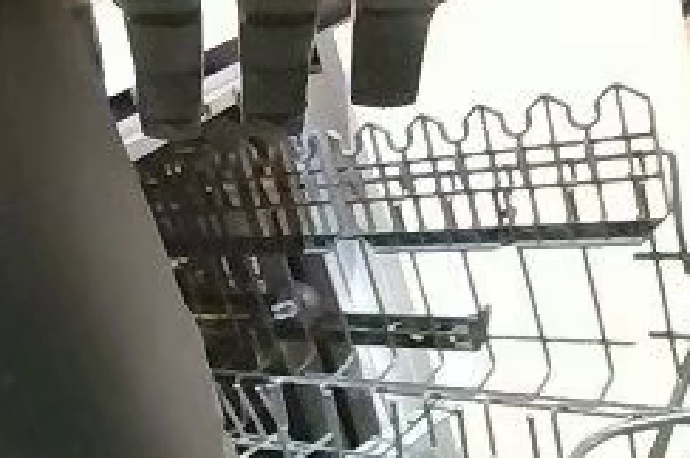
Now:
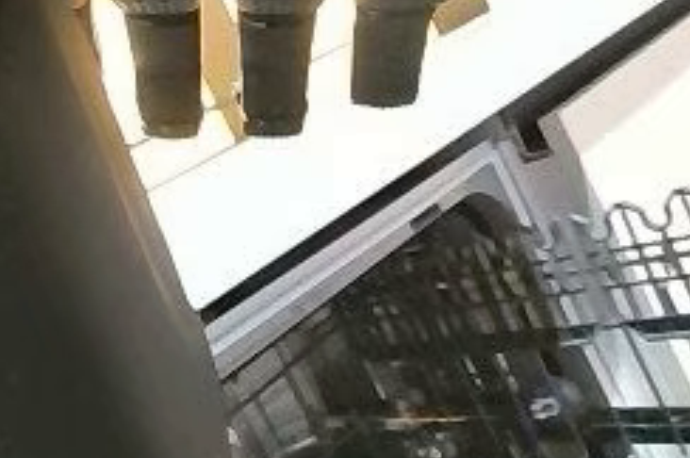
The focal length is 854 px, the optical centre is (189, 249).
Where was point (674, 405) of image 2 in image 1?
[393, 313]
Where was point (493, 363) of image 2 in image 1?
[246, 265]
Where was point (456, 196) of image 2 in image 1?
[227, 101]
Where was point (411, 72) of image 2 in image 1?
on the gripper
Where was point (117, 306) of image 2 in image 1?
on the gripper
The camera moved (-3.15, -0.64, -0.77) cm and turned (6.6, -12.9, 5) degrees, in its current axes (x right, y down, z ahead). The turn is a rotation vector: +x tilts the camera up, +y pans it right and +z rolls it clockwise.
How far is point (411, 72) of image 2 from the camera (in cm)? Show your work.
Same point in image 1: it moves with the camera, so can't triangulate
Depth by eye ≈ 16.1 cm
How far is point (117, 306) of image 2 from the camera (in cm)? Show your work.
Same point in image 1: it moves with the camera, so can't triangulate
Depth by eye ≈ 6.1 cm
